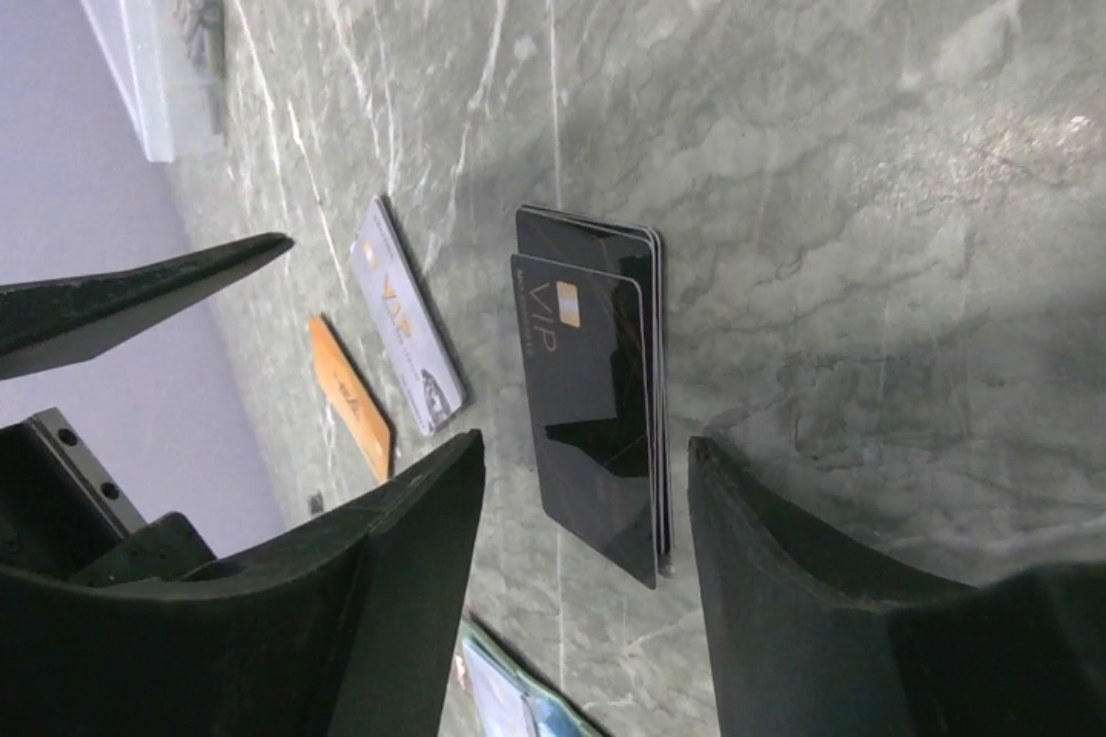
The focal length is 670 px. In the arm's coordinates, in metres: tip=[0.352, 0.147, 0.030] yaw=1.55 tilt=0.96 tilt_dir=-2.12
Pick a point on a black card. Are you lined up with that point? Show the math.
Black card: at (576, 303)
Spot straight below the gripper: (649, 421)
Offset right in the image ≈ -0.029 m
Offset up in the image ≈ 0.021 m
Image right, in the arm's axes = (cos(yaw), sin(yaw)) = (cos(1.55), sin(1.55)) = (0.021, 1.000)
Image up, in the arm's axes = (-sin(yaw), cos(yaw)) = (-1.000, 0.021)
Move = offset right * image right + offset up * image up = -0.029 * (0.021, 1.000) + 0.021 * (-1.000, 0.021) = (-0.022, -0.029) m
Target = tip + move = (0.352, 0.147) + (-0.022, -0.029) = (0.330, 0.118) m
Distance to move = sqrt((-0.022)^2 + (-0.029)^2) = 0.036 m
Lined up (within 0.02 m)? 0.036 >= 0.02, so no
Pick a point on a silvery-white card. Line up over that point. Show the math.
Silvery-white card: at (413, 346)
Spot straight below the gripper: (649, 421)
Offset right in the image ≈ -0.132 m
Offset up in the image ≈ -0.024 m (as if seen from straight overhead; perspective puts the point's pixel above the landing spot)
Image right, in the arm's axes = (cos(yaw), sin(yaw)) = (cos(1.55), sin(1.55)) = (0.021, 1.000)
Image up, in the arm's axes = (-sin(yaw), cos(yaw)) = (-1.000, 0.021)
Move = offset right * image right + offset up * image up = -0.132 * (0.021, 1.000) + (-0.024) * (-1.000, 0.021) = (0.021, -0.133) m
Target = tip + move = (0.352, 0.147) + (0.021, -0.133) = (0.373, 0.014) m
Distance to move = sqrt(0.021^2 + (-0.133)^2) = 0.135 m
Lined up before the move (within 0.02 m)? 0.135 >= 0.02, so no
